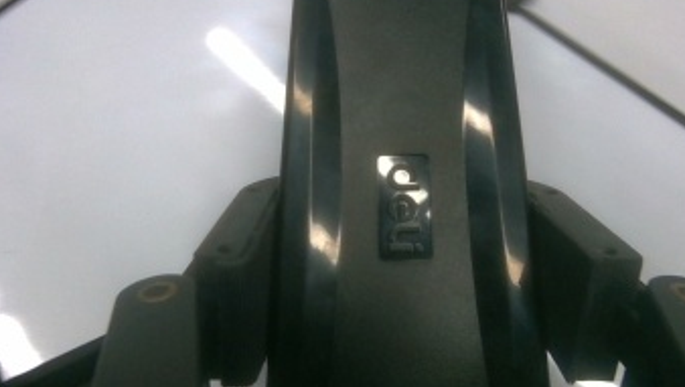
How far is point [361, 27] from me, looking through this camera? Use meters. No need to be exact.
It's 0.08 metres away.

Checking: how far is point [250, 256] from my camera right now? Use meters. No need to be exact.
Around 0.07 metres.

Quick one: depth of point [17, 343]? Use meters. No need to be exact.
About 0.11 metres from the camera.

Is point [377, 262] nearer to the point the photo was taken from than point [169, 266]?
Yes

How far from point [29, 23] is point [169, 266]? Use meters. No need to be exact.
About 0.09 metres apart.

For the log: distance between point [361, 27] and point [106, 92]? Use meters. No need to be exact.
roughly 0.08 metres

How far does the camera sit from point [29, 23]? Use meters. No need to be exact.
Maybe 0.14 metres.

